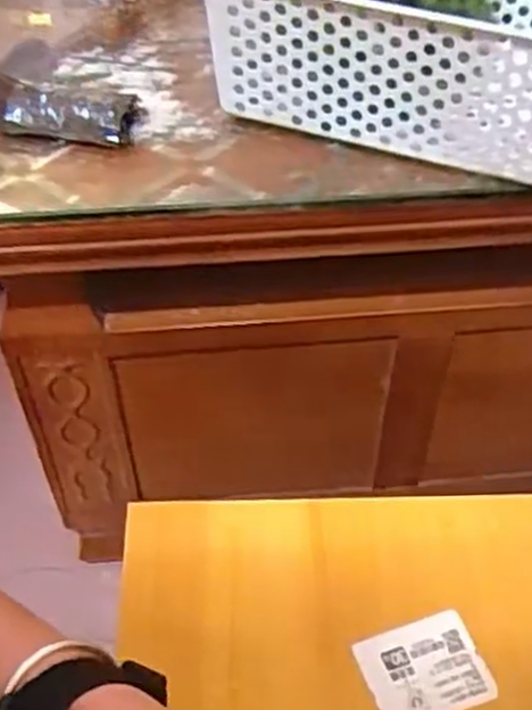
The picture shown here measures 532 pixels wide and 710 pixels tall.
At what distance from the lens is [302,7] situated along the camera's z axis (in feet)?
1.887

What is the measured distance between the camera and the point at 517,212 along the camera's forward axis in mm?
642

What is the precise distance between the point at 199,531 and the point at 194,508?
0.047 ft

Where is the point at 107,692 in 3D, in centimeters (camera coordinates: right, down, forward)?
(-4.8, 10.2, 24.8)

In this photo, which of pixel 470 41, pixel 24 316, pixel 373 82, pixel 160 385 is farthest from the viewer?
pixel 160 385

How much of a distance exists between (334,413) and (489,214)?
0.291m

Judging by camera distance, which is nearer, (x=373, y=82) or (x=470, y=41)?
(x=470, y=41)

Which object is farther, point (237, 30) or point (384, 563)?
point (237, 30)

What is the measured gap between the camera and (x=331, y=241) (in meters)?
0.651

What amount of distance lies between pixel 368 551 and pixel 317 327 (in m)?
0.325

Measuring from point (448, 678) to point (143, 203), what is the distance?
38.7cm

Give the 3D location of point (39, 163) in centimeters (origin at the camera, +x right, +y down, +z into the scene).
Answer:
(-16.9, -14.1, 64.9)

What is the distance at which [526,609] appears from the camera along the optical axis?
17.04 inches

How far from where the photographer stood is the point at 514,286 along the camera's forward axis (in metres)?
0.759

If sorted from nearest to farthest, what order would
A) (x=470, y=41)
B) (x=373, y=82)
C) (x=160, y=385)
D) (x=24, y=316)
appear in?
(x=470, y=41), (x=373, y=82), (x=24, y=316), (x=160, y=385)

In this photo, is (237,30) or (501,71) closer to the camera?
(501,71)

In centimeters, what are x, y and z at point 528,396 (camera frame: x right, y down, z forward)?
(26.8, 4.4, 86.6)

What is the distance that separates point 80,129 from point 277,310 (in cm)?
21.4

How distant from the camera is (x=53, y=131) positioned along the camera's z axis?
2.145 ft

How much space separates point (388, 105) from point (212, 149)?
0.443 ft

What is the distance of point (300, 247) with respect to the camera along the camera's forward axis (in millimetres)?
654

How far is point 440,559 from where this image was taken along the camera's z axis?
44.5 cm

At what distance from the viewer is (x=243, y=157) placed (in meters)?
0.650
